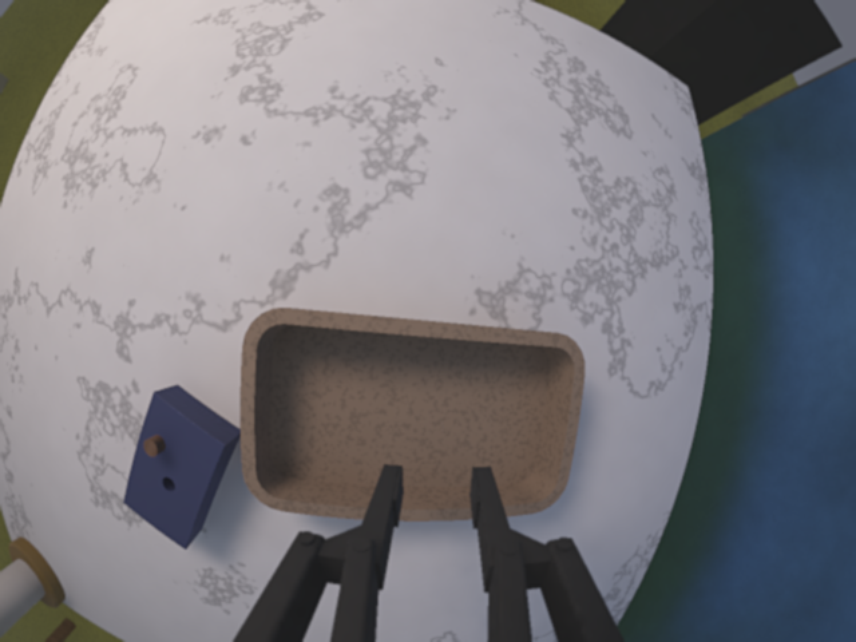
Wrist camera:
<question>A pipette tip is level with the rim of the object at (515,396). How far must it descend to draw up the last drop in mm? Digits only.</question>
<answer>28</answer>
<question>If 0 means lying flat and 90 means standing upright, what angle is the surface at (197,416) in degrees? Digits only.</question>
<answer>89</answer>
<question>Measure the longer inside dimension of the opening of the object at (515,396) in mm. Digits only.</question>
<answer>163</answer>
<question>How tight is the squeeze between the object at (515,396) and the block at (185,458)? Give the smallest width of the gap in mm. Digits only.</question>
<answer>12</answer>
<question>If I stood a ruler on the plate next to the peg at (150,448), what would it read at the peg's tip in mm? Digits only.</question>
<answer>9</answer>
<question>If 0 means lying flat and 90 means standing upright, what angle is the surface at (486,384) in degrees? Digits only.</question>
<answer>0</answer>
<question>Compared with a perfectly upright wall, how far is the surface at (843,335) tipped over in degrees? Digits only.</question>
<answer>0</answer>
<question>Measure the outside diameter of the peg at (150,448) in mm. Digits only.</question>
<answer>10</answer>
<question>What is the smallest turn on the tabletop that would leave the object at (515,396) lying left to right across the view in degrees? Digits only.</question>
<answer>5</answer>
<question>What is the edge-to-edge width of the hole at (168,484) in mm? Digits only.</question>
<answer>10</answer>
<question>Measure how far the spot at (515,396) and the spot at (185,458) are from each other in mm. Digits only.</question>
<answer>195</answer>
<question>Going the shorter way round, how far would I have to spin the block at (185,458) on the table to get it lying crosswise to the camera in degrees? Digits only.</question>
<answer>60</answer>
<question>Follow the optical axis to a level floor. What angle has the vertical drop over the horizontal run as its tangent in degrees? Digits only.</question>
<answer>81</answer>
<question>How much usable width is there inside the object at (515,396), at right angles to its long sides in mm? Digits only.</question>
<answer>90</answer>
